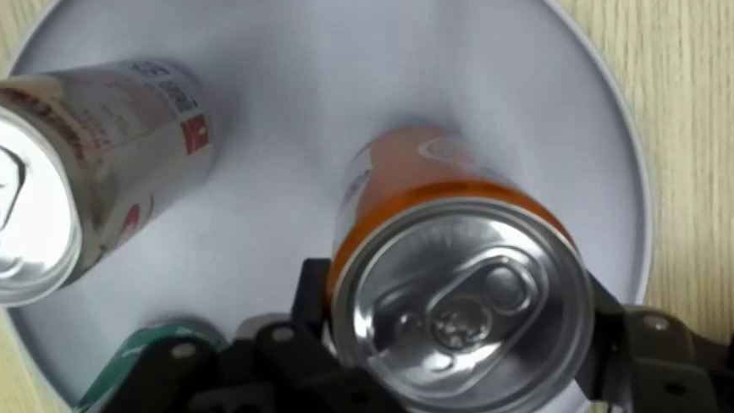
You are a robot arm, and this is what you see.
Can you tell me which is farther away, the surface at <345, 143> or the surface at <317, 340>? the surface at <345, 143>
camera to the surface at <446, 69> longer than camera to the surface at <669, 333>? Yes or no? yes
Hey, which is nearer the camera, the surface at <113, 129> or the surface at <591, 95>? the surface at <113, 129>
From where this photo was taken, how far away is the surface at <24, 194>? 0.143 meters
